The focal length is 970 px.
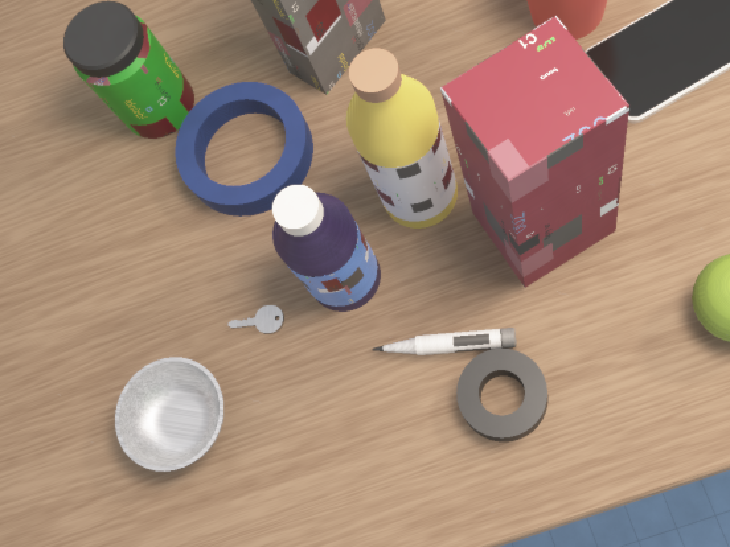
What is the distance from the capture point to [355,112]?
611 millimetres

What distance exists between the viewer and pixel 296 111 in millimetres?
766

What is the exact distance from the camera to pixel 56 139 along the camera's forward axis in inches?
32.82

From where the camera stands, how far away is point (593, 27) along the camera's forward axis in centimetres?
75.6

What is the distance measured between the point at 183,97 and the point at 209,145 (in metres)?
0.04

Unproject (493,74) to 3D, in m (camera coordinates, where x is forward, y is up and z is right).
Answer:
(0.549, 0.114, 0.074)

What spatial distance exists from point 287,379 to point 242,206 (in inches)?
5.53

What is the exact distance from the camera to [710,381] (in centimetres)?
66.0

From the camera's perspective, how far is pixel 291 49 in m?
0.75

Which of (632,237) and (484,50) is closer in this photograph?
(632,237)

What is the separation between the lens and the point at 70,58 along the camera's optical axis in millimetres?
714

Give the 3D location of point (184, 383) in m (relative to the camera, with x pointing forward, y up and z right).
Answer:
(0.731, -0.083, -0.136)

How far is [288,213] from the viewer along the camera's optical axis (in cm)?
60.8

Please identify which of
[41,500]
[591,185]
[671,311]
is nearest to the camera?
[591,185]

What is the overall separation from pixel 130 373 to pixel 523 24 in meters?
0.42

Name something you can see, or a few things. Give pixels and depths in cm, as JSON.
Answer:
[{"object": "key", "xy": [262, 320], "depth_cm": 73.8}, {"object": "bottle", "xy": [324, 249], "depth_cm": 62.9}, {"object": "jar", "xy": [128, 69], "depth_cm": 72.0}]

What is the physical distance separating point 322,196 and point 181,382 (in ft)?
0.64
